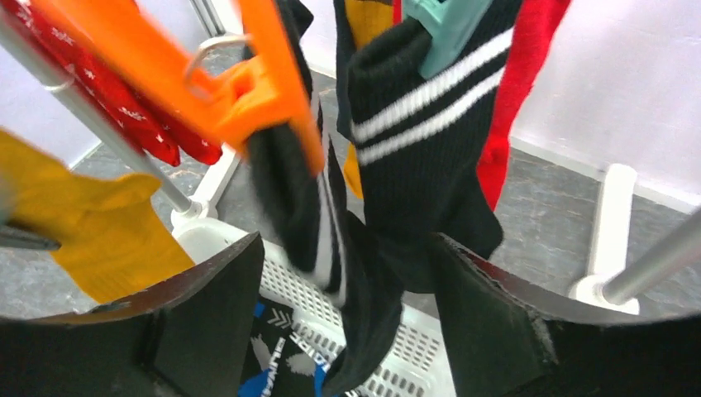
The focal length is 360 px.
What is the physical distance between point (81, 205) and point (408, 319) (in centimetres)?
26.7

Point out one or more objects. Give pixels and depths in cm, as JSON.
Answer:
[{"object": "striped black sock", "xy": [289, 198], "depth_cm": 9.6}]

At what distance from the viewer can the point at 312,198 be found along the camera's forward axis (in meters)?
0.101

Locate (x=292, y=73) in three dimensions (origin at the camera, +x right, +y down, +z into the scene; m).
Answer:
(-0.013, -0.029, 0.081)

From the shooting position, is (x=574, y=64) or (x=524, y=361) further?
(x=574, y=64)

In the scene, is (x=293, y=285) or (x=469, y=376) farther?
(x=293, y=285)

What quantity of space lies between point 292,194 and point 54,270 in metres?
0.587

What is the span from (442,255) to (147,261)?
270mm

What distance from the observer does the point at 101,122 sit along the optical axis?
0.337 m

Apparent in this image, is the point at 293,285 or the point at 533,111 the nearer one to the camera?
the point at 293,285

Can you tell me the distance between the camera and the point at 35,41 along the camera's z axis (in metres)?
0.269

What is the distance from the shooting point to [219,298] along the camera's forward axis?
9.9 cm

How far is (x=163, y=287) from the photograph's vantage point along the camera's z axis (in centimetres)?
9.1

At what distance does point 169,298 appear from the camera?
81mm

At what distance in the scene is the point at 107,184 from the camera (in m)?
0.258

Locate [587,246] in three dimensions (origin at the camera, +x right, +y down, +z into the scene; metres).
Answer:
(0.288, 0.056, 0.429)

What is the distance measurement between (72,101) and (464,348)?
1.204 feet

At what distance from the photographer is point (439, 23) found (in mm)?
97
